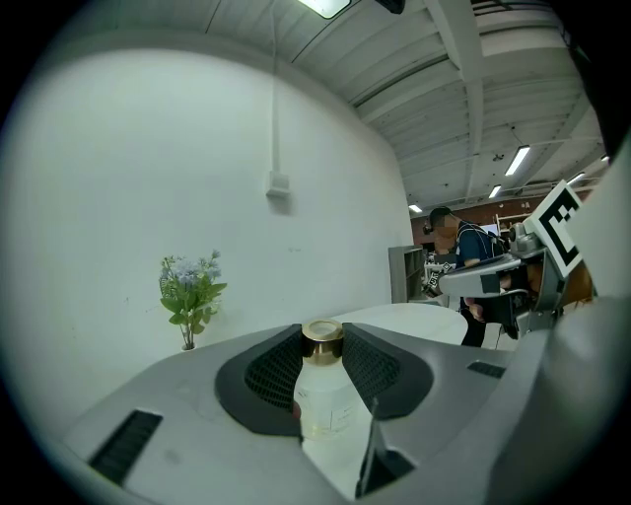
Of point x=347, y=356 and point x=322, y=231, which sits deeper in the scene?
point x=322, y=231

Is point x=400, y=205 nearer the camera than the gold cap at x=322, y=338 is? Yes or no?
no

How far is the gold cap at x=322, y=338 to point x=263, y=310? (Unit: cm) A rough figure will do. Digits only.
45

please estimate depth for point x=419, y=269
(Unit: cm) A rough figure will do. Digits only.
141

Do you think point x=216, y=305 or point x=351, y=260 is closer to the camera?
point x=216, y=305

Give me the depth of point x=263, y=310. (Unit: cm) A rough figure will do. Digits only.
48

